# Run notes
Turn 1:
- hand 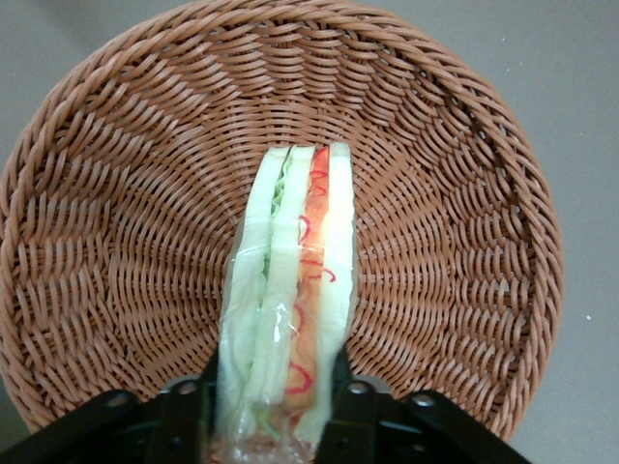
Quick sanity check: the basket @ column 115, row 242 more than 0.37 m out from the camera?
no
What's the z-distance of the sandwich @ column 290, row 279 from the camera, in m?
~0.146 m
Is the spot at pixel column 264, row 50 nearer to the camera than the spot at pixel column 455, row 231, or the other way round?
the spot at pixel column 264, row 50
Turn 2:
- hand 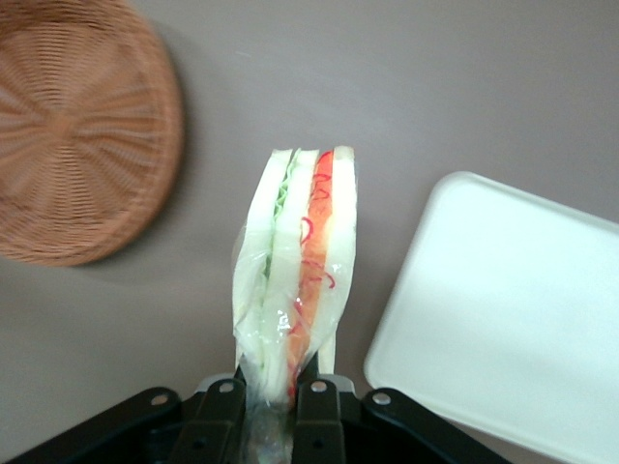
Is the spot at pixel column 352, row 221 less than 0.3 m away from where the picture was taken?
yes
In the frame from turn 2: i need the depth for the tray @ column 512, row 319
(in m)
~0.413 m
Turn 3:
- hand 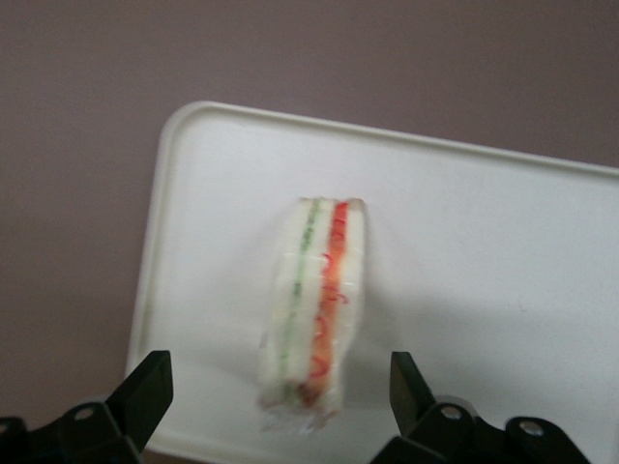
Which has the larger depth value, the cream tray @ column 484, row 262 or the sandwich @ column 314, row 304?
the cream tray
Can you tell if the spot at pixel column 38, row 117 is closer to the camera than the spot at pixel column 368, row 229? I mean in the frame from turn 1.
yes
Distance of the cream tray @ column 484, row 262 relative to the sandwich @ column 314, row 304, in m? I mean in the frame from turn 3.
~0.137 m
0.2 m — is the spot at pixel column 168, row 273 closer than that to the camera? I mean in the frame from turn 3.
no
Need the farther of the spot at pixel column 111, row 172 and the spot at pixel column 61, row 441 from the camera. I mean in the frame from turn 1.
the spot at pixel column 111, row 172
